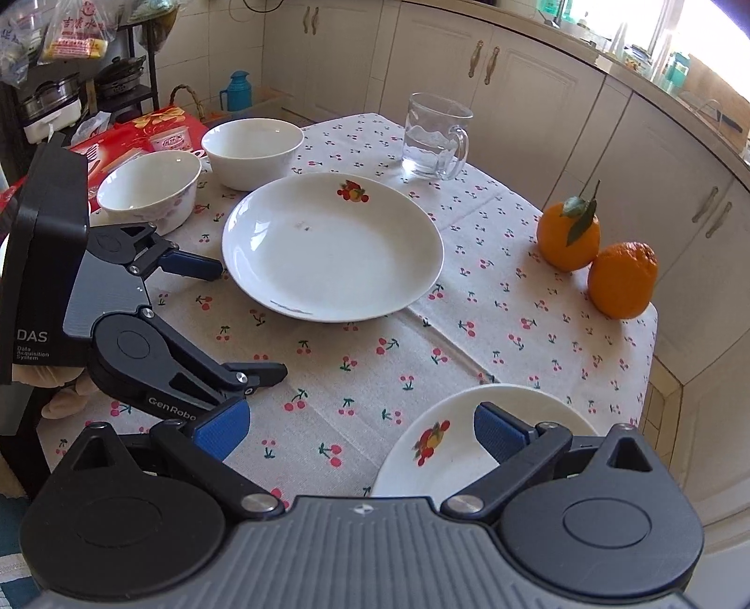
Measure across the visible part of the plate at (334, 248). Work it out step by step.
Actual size ≈ 18.0 cm
Edge pixels: (222, 245), (443, 251)
Size in the image = √((443 - 222)² + (251 - 245)²) = 221 px
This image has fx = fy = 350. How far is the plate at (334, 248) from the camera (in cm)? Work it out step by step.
Depth = focal length · actual size / size in the image = 350 · 18.0 / 221 = 28.5 cm
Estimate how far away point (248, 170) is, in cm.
30.5
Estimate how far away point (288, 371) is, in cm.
23.5
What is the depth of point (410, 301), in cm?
24.5
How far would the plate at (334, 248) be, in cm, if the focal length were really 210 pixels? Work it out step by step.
Depth = focal length · actual size / size in the image = 210 · 18.0 / 221 = 17.1 cm
